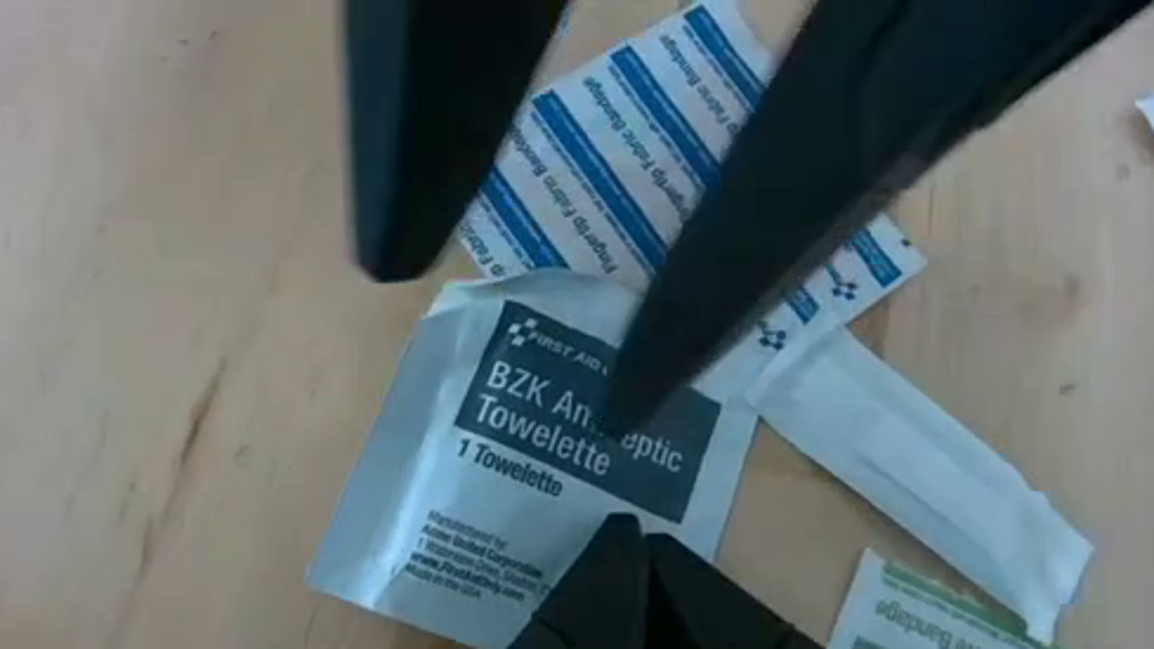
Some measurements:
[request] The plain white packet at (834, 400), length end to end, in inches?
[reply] Roughly 2.0 inches.
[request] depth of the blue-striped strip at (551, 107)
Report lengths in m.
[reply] Roughly 0.104 metres.
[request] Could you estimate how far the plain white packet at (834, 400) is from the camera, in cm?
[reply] Roughly 10.0 centimetres.
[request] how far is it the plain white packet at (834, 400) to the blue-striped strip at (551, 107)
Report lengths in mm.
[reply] Roughly 55 millimetres.
